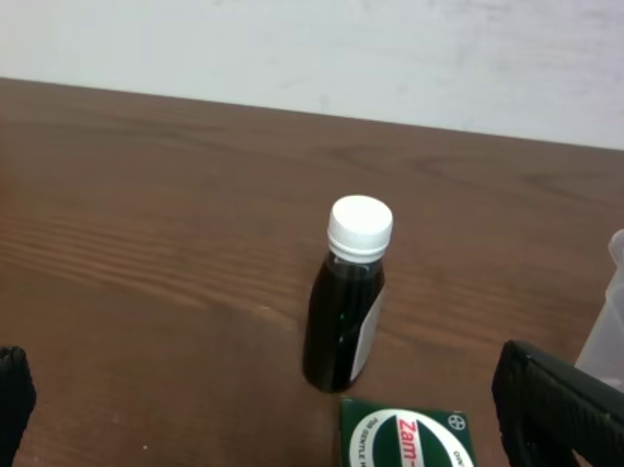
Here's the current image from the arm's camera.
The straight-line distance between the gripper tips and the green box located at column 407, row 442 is 169 millimeters.
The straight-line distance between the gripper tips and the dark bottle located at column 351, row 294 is 157 millimeters.
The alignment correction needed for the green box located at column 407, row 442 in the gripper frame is 72 millimeters to the right and 129 millimeters down.
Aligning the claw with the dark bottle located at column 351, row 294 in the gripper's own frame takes 50 millimeters to the right and 78 millimeters down.
